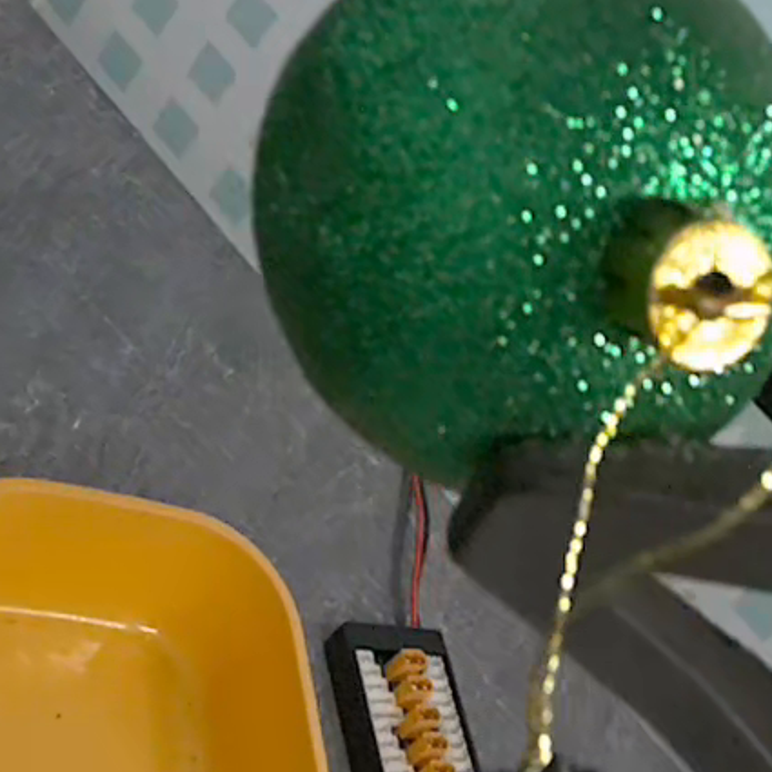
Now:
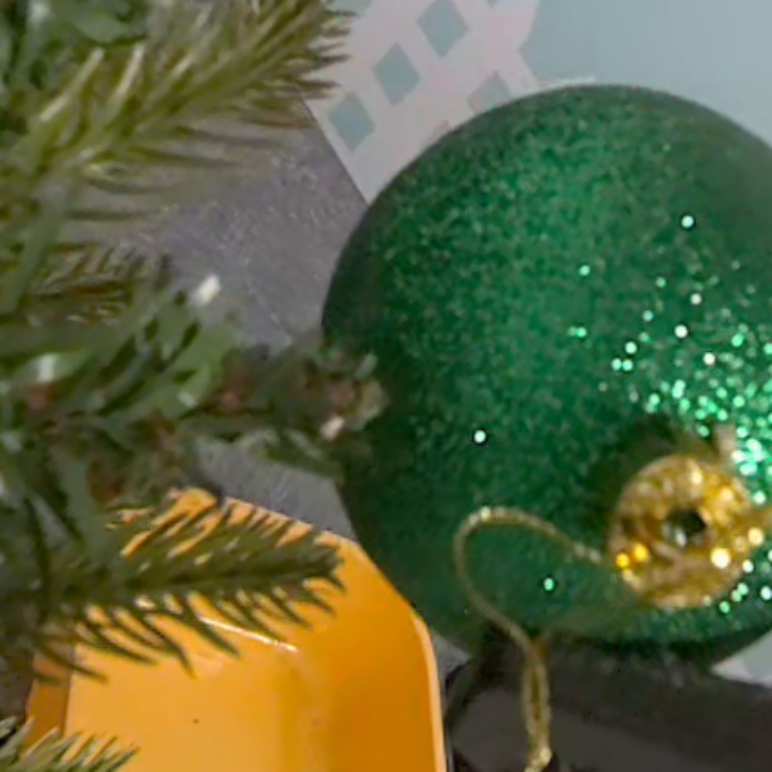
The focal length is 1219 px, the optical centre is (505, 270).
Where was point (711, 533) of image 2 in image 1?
moved
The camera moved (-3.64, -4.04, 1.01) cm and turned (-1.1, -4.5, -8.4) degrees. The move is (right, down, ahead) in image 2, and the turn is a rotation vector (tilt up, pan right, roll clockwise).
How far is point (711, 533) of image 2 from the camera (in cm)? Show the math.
Match in image 1: it moved, so can't triangulate
Depth ≈ 10.8 cm
